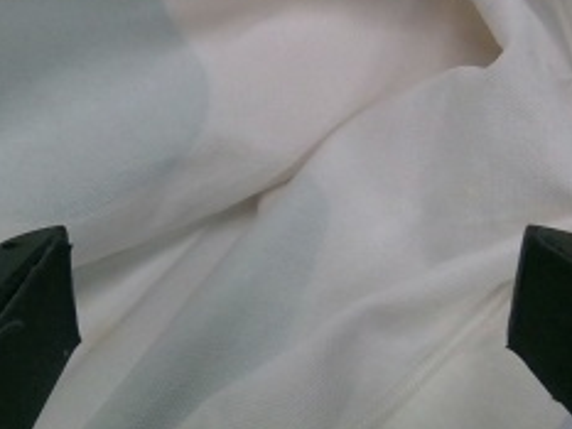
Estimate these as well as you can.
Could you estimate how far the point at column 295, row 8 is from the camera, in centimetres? approximately 20.9 centimetres
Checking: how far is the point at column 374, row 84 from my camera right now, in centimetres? approximately 20.6 centimetres
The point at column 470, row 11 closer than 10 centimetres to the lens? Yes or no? no
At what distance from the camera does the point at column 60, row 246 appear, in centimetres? approximately 8.8 centimetres
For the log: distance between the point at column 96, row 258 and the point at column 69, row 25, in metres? approximately 0.080 metres
